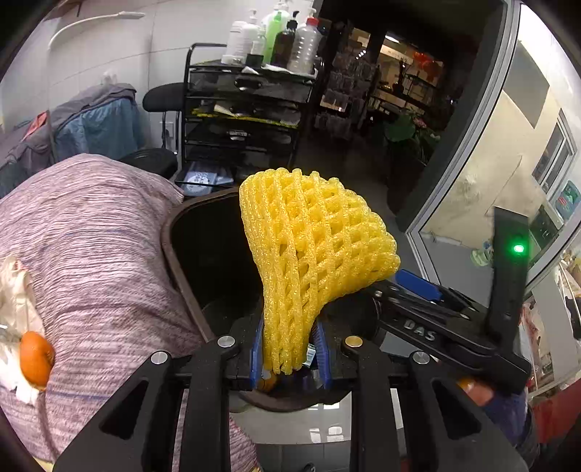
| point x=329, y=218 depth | 8.5 cm |
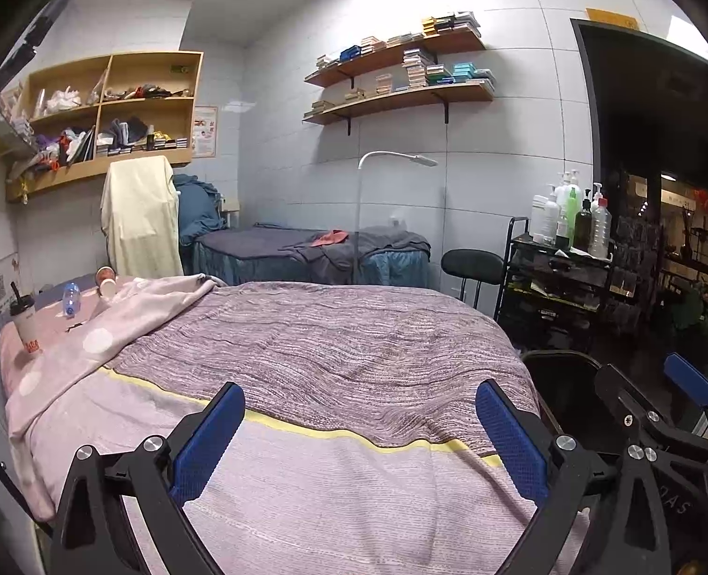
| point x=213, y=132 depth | 245.1 cm |
